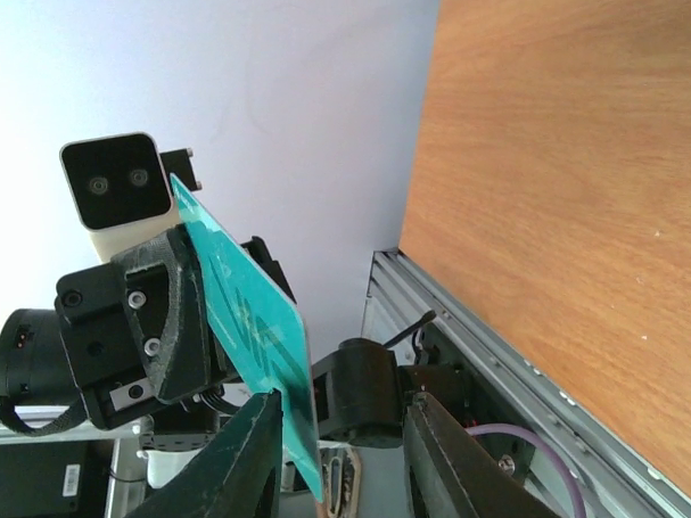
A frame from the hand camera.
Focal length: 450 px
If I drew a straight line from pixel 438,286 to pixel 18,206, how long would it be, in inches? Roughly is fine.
21 in
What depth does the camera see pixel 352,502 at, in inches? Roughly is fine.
29 in
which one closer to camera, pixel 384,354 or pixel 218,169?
pixel 384,354
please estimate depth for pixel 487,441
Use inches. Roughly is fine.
15 in
